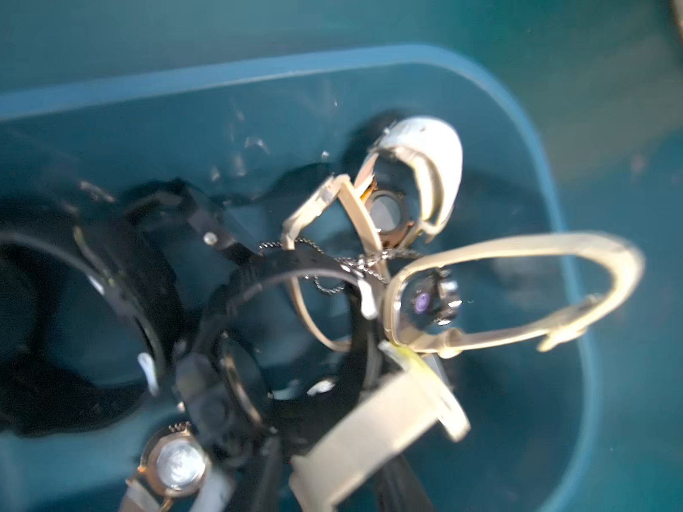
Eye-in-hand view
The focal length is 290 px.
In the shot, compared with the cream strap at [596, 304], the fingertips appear lower.
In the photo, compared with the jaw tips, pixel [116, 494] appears lower.
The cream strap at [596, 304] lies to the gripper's right.
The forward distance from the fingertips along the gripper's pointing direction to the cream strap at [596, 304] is 13 millimeters.
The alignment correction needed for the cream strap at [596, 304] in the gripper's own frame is 85 millimeters right and 39 millimeters up.
